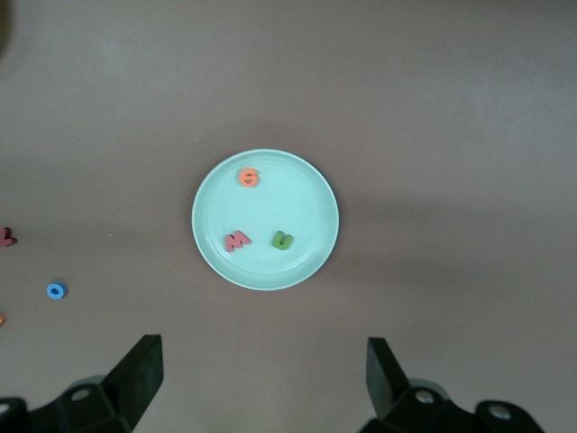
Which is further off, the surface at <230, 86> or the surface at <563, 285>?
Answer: surface at <563, 285>
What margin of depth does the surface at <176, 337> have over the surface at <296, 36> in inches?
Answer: 4
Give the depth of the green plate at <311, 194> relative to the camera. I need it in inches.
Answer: 19
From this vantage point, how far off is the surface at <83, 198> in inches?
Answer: 19
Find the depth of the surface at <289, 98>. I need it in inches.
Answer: 18
